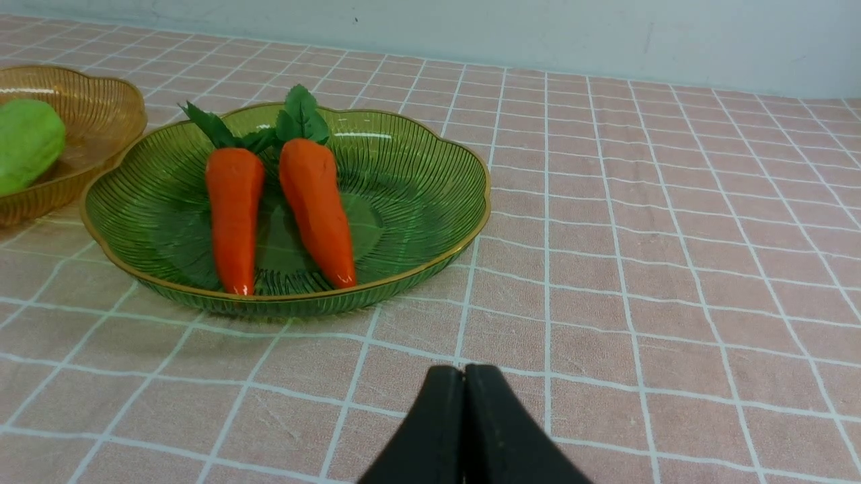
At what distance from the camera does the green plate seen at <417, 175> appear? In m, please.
Its depth is about 0.460 metres.
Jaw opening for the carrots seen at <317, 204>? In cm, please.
3.6 centimetres or so.
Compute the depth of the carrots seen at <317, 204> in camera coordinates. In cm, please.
38.9 centimetres or so.
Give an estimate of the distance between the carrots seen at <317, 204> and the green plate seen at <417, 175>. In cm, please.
About 9.8 centimetres.
